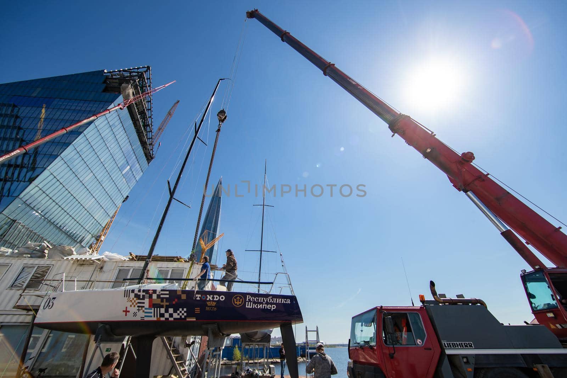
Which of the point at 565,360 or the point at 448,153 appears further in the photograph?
the point at 448,153

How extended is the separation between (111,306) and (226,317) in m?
2.91

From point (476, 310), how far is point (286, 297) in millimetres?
4563

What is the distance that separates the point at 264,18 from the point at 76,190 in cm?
4851

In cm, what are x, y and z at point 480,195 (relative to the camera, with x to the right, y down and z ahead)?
(624, 21, 773)

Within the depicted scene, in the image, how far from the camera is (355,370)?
604 cm

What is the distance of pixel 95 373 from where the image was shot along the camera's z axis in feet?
12.1

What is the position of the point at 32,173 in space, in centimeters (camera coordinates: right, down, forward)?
(-3827, -238, 3719)

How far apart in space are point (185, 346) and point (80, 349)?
441 centimetres

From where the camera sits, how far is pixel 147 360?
6551 mm

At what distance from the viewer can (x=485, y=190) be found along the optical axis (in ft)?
24.8

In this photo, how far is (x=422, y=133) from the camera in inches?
355

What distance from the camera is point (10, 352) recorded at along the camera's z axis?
441 inches

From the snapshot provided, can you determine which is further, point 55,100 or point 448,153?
point 55,100

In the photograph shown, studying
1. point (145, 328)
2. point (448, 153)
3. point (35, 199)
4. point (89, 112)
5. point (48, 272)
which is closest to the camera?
point (145, 328)

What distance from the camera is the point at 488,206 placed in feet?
25.1

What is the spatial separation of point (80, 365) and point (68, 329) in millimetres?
6317

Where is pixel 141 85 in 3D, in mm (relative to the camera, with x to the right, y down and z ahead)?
(-28455, -20817, 48844)

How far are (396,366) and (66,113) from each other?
6121 centimetres

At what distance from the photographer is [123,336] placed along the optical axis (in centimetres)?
642

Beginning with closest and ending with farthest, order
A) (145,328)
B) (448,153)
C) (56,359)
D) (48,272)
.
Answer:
(145,328) < (448,153) < (56,359) < (48,272)

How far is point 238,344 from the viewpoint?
1615 inches

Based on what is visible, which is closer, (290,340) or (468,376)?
(468,376)
